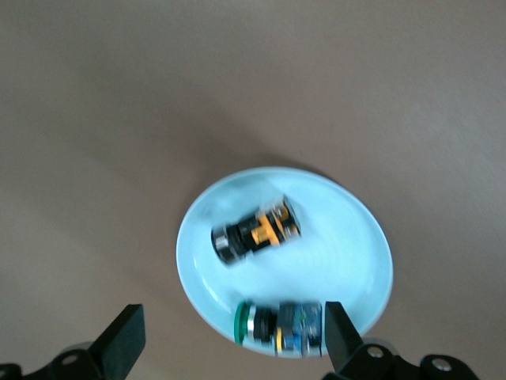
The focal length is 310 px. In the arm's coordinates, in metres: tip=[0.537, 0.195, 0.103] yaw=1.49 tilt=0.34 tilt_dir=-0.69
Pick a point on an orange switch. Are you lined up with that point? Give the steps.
Orange switch: pixel (254, 234)
Going straight down, the gripper lands at: (261, 240)
Offset right in the image ≈ -0.004 m
Offset up in the image ≈ 0.005 m
Image right, in the arm's axes = (cos(yaw), sin(yaw)) = (cos(1.49), sin(1.49)) = (0.081, 0.997)
Image up, in the arm's axes = (-sin(yaw), cos(yaw)) = (-0.997, 0.081)
Move = offset right × image right + offset up × image up = -0.004 × (0.081, 0.997) + 0.005 × (-0.997, 0.081) = (-0.005, -0.004) m
Target = tip + move = (0.537, 0.195) + (-0.005, -0.004) = (0.532, 0.191) m
Length of the move = √((-0.005)² + (-0.004)²) = 0.006 m
Lined up (within 0.02 m)? 0.006 < 0.02, so yes
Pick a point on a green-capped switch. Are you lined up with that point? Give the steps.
Green-capped switch: pixel (279, 324)
Going straight down, the gripper lands at: (261, 240)
Offset right in the image ≈ 0.014 m
Offset up in the image ≈ -0.087 m
Image right, in the arm's axes = (cos(yaw), sin(yaw)) = (cos(1.49), sin(1.49)) = (0.081, 0.997)
Image up, in the arm's axes = (-sin(yaw), cos(yaw)) = (-0.997, 0.081)
Move = offset right × image right + offset up × image up = 0.014 × (0.081, 0.997) + (-0.087) × (-0.997, 0.081) = (0.088, 0.007) m
Target = tip + move = (0.537, 0.195) + (0.088, 0.007) = (0.625, 0.202) m
Length of the move = √(0.088² + 0.007²) = 0.088 m
Lined up (within 0.02 m)? 0.088 ≥ 0.02, so no
